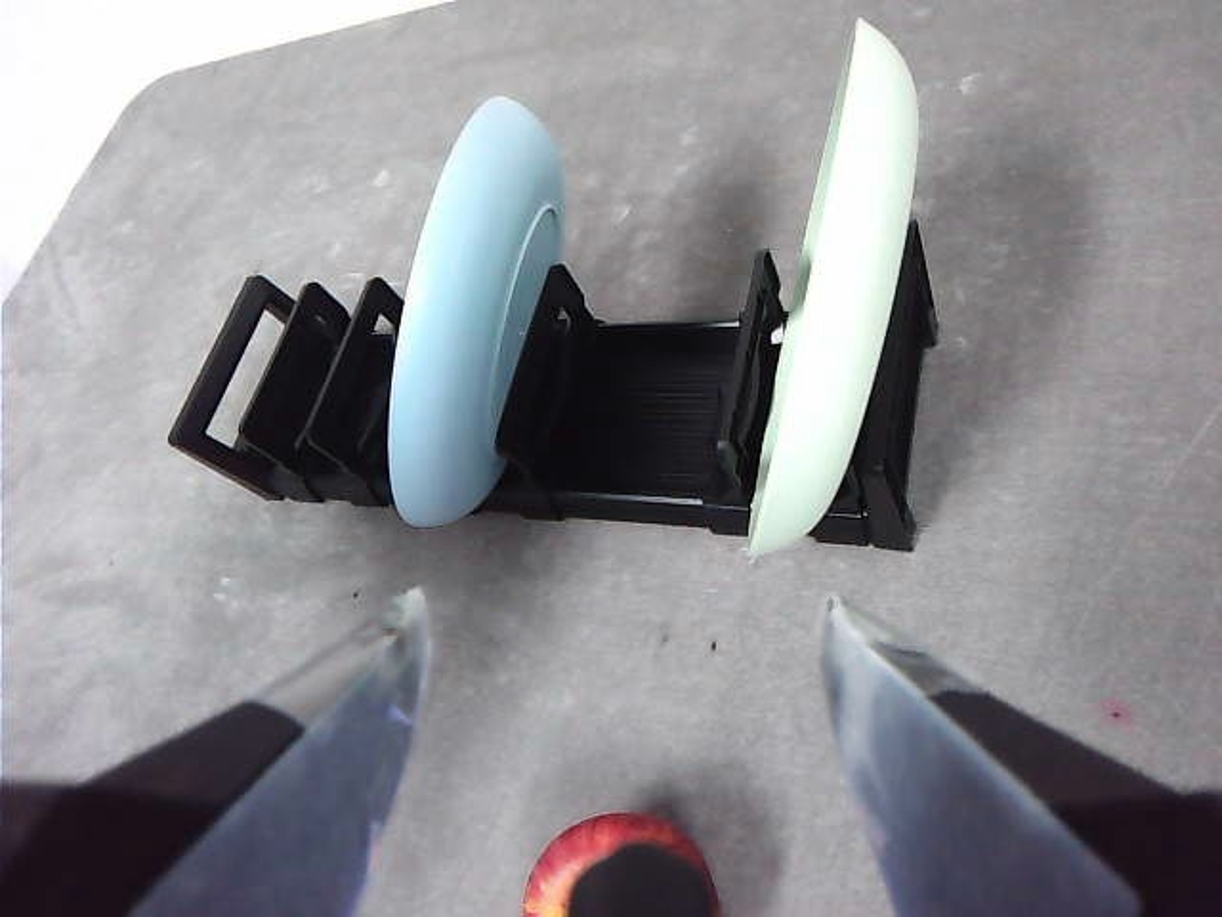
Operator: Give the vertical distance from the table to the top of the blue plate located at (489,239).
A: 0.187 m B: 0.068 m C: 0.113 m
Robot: A
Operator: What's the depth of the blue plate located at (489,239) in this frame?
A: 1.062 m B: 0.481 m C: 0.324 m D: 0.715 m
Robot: C
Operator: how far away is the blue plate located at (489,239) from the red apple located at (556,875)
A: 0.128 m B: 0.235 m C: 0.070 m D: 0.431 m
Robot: B
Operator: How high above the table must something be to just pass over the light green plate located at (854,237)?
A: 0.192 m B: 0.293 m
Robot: A
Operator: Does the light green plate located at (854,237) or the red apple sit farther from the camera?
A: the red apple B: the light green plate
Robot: A
